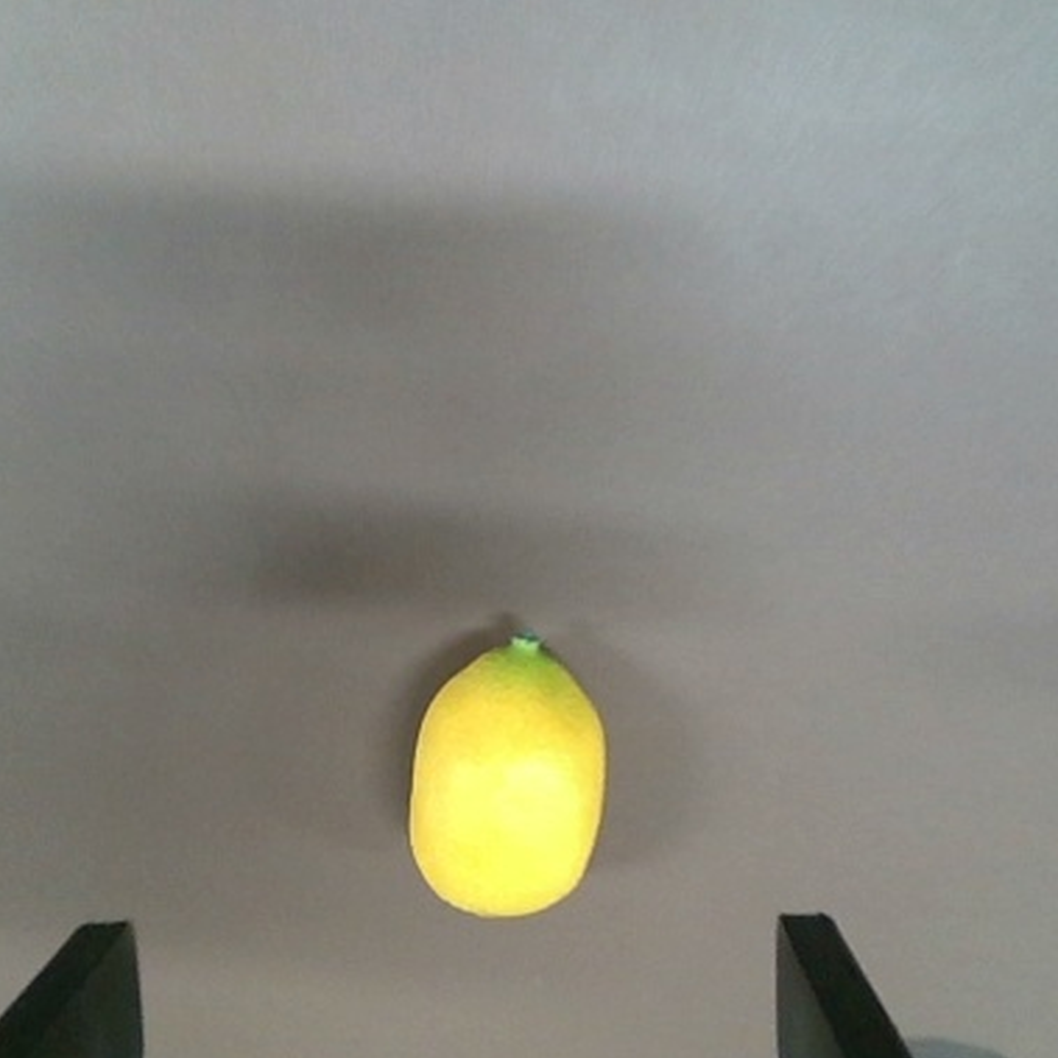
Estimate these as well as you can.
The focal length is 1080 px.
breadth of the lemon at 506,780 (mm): 59
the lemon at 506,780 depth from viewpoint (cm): 31.3
